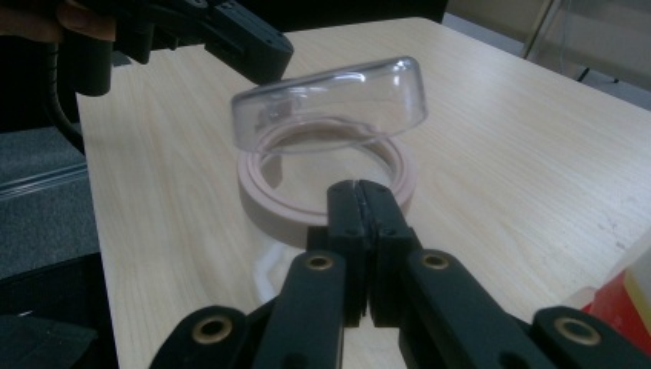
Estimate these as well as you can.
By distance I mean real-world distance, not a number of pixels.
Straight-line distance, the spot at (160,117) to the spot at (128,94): 6.6cm.
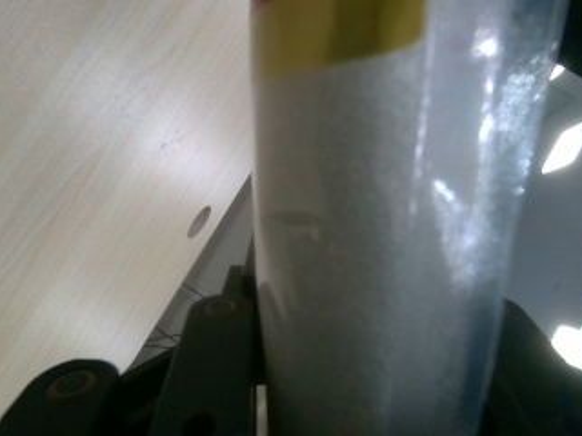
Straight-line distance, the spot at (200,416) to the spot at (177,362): 1.1cm.
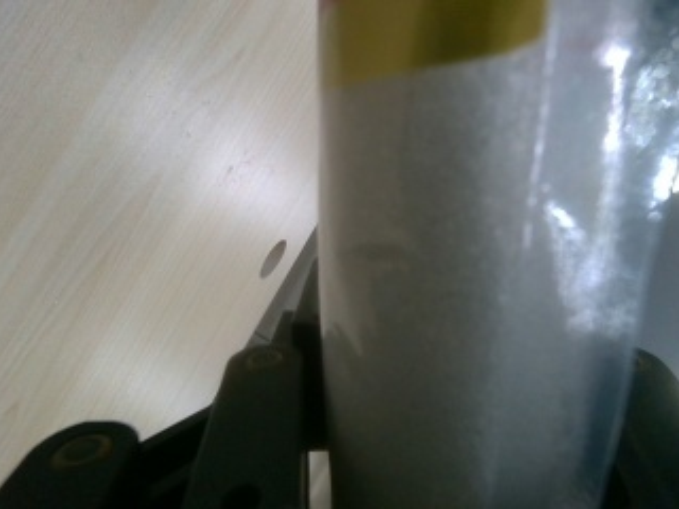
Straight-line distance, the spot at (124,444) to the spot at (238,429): 1.6cm.
